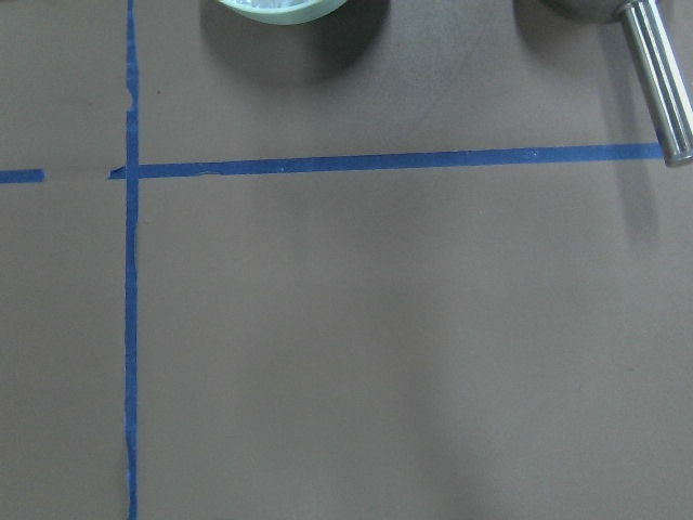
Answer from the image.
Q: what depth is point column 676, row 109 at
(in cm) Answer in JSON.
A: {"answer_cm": 26.5}
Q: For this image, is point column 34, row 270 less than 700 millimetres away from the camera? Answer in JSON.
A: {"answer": true}
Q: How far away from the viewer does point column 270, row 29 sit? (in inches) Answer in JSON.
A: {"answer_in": 13.9}
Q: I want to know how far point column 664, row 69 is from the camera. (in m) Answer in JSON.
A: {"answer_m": 0.269}
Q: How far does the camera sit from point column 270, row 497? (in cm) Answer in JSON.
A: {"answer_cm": 35.0}
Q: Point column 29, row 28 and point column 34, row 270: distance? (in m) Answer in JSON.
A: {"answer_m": 0.185}
